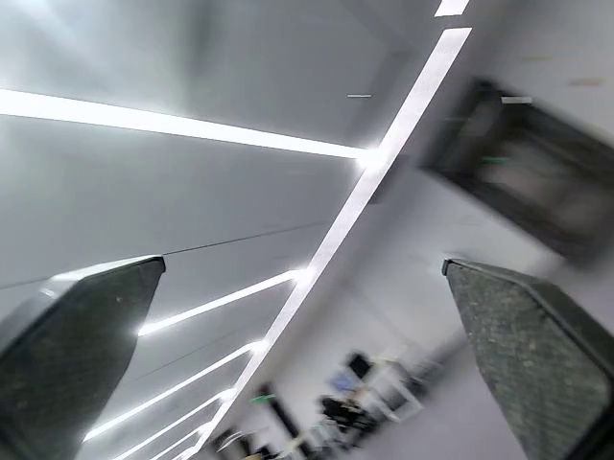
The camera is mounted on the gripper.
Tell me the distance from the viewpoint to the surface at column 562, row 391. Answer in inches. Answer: 2.5in
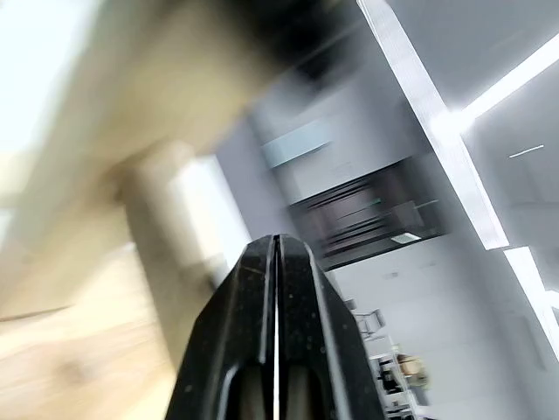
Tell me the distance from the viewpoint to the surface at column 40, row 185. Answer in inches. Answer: 4.1in
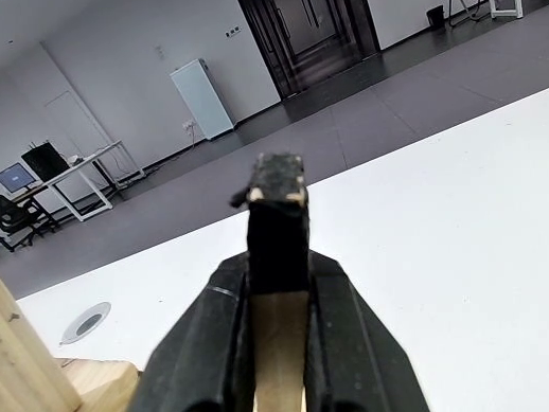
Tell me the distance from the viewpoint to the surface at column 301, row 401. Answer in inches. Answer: 3.1in
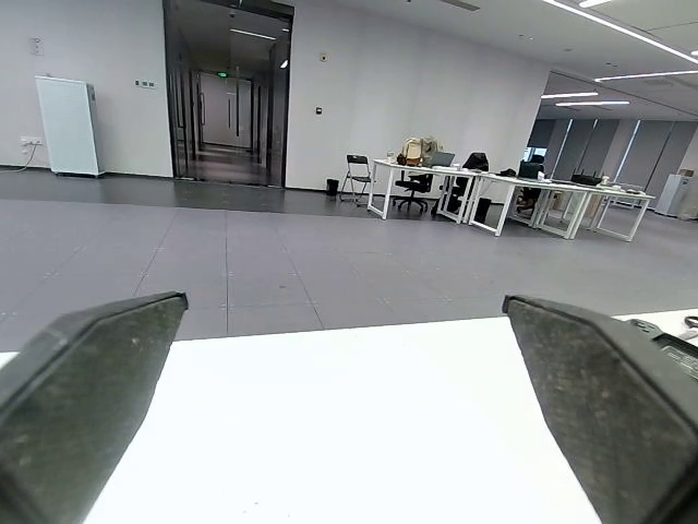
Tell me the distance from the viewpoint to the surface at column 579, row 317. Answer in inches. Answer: 2.7in
